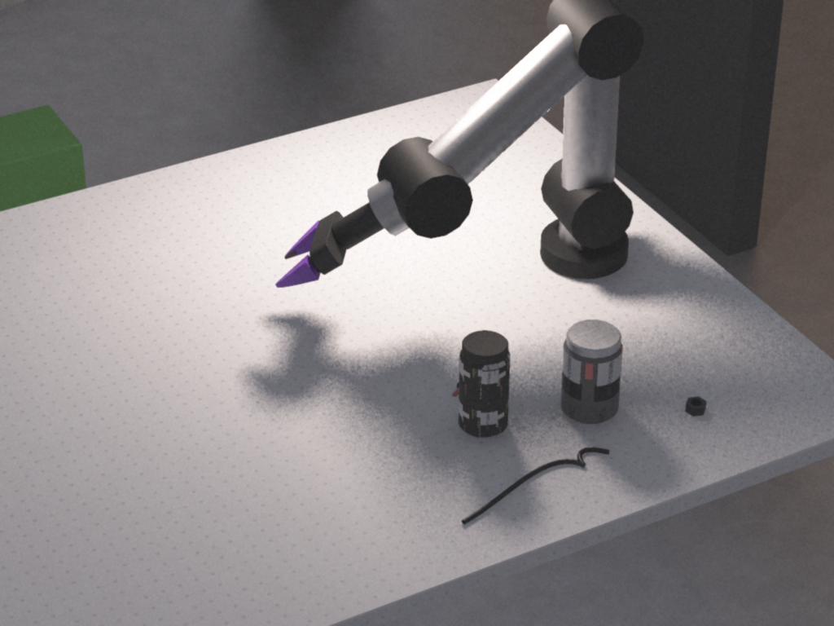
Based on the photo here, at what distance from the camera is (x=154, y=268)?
3271 mm

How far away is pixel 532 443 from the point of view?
2.929 metres

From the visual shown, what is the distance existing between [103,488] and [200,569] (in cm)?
20.9

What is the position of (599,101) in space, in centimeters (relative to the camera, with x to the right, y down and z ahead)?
(25.8, -29.9, 310.8)

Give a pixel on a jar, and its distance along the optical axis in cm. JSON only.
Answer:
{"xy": [591, 372], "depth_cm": 290.7}

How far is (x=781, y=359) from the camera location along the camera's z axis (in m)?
3.087

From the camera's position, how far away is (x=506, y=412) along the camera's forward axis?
2.932 metres

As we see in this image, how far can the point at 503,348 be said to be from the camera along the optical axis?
2873 mm

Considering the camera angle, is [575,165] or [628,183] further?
[628,183]

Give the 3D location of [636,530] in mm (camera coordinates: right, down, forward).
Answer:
(419, 415, 4196)

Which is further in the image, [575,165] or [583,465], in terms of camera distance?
[575,165]

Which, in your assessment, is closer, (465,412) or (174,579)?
(174,579)

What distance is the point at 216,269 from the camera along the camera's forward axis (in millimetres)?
3270

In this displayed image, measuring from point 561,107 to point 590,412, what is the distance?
267.5cm

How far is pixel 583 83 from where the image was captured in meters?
3.094

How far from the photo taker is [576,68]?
3.046 meters

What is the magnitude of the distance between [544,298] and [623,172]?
6.941 feet

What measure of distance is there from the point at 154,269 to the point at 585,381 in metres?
0.725
